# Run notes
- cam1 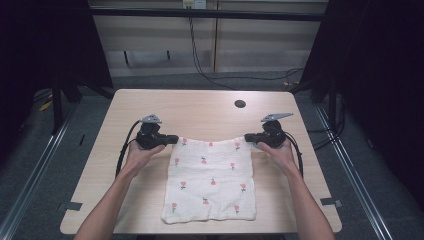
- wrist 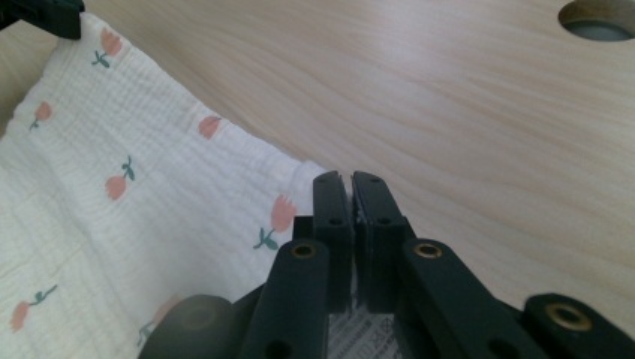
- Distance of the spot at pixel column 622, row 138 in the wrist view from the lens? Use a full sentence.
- From the look of it, the spot at pixel column 622, row 138 in the wrist view is 15.9 cm from the camera.
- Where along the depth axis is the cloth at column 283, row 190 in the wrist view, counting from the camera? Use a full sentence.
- The cloth at column 283, row 190 in the wrist view appears at a camera distance of 16.8 cm.
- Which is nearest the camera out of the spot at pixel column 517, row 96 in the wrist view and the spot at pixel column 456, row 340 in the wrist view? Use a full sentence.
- Between the spot at pixel column 517, row 96 in the wrist view and the spot at pixel column 456, row 340 in the wrist view, the one more in the foreground is the spot at pixel column 456, row 340 in the wrist view.
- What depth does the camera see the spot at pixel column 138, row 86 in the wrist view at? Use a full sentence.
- The spot at pixel column 138, row 86 in the wrist view appears at a camera distance of 22.3 cm.
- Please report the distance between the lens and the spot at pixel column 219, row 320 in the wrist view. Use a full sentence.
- Along the camera's viewing axis, the spot at pixel column 219, row 320 in the wrist view is 5.5 cm out.
